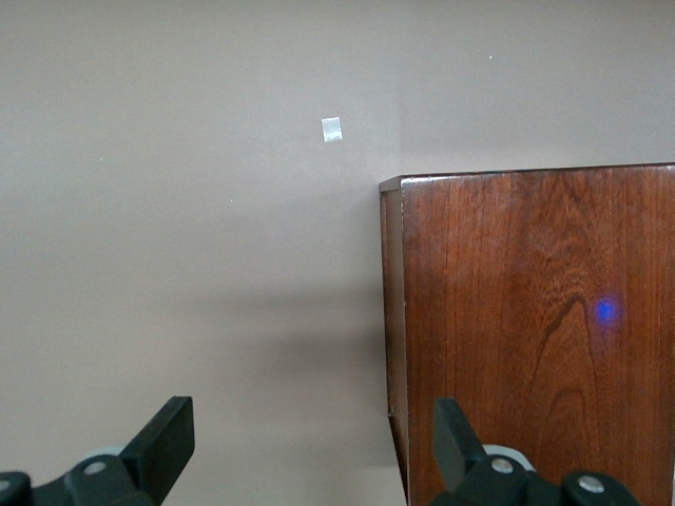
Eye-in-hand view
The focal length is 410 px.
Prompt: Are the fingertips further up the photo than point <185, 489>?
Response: yes

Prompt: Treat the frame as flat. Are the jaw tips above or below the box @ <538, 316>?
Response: below

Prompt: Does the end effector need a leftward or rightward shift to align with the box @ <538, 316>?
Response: right

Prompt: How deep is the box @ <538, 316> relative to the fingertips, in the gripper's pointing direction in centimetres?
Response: 20.5 centimetres

